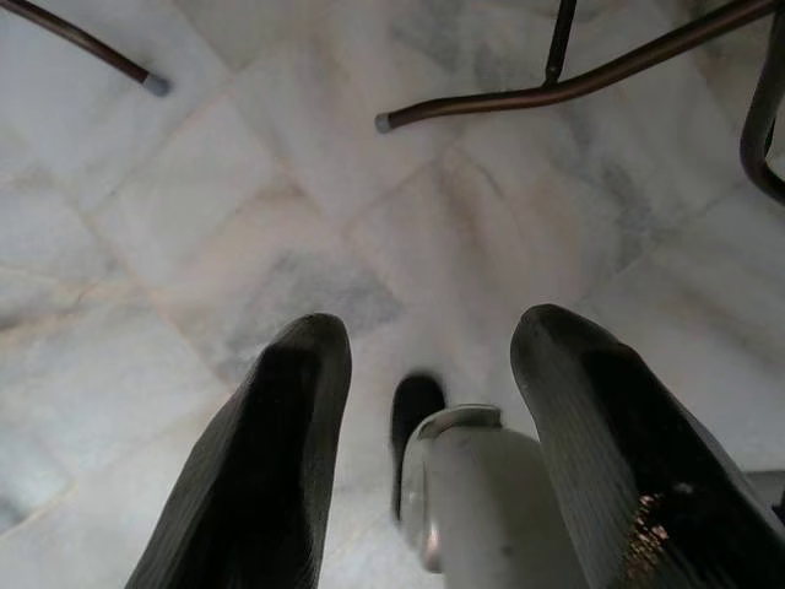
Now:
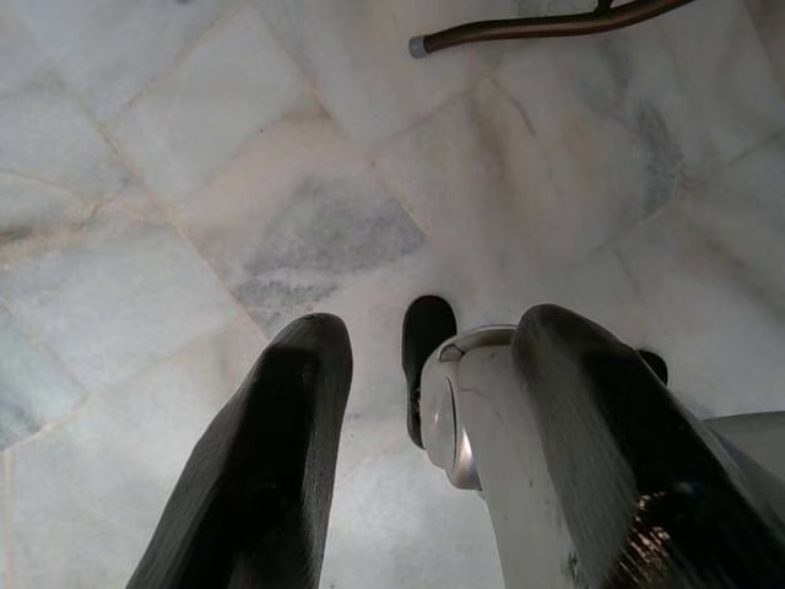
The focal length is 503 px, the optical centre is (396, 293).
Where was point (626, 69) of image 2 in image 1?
[587, 130]
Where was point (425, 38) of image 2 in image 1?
[389, 115]
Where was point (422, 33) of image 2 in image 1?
[387, 111]
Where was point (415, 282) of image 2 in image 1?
[394, 351]
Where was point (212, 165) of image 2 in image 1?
[192, 246]
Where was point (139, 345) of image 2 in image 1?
[123, 428]
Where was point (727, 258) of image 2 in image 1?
[706, 307]
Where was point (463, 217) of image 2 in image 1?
[437, 283]
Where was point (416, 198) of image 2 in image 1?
[390, 267]
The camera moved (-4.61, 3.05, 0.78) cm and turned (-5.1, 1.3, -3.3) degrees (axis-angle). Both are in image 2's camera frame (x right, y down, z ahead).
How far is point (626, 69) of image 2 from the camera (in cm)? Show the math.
In image 1: (587, 130)
Lens distortion: small
Without the rotation = (587, 130) rotated by (5.1, -1.3, 3.3) degrees = (591, 92)
Shift in x = 591 − 626 = -35 px
Pixels from centre = 591 − 396 = 195 px
Depth = (focal length × move right − pixels from centre × move ahead) / shift = (503 × (-4.61) − 195 × 0.78) / (-35) = (-2318.83 − 152.1) / (-35) = -2470.93 / (-35) = 70.6 cm
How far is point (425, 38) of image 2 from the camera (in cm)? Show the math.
In image 1: (389, 115)
Lens distortion: small
Without the rotation = (389, 115) rotated by (5.1, -1.3, 3.3) degrees = (389, 62)
Shift in x = 389 − 425 = -36 px
Pixels from centre = 389 − 396 = -7 px
Depth = (focal length × move right − pixels from centre × move ahead) / shift = (503 × (-4.61) − (-7) × 0.78) / (-36) = (-2318.83 − (-5.46)) / (-36) = -2313.37 / (-36) = 64.3 cm
